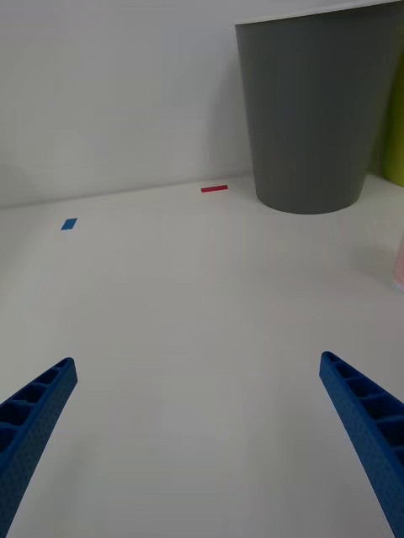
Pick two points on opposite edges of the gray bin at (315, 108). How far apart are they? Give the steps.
Real span ≈ 23.3 cm
Edges: (319, 13), (343, 208)
Span in the image = √((343 − 319)² + (208 − 13)²) = 196 px
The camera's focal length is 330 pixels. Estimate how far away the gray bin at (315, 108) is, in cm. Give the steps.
Depth = focal length × real span / span in the image = 330 × 23.3 / 196 = 39.2 cm
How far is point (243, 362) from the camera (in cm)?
26.8
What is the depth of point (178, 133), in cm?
55.1
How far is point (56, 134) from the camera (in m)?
0.539
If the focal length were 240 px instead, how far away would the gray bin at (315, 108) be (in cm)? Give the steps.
Depth = focal length × real span / span in the image = 240 × 23.3 / 196 = 28.5 cm
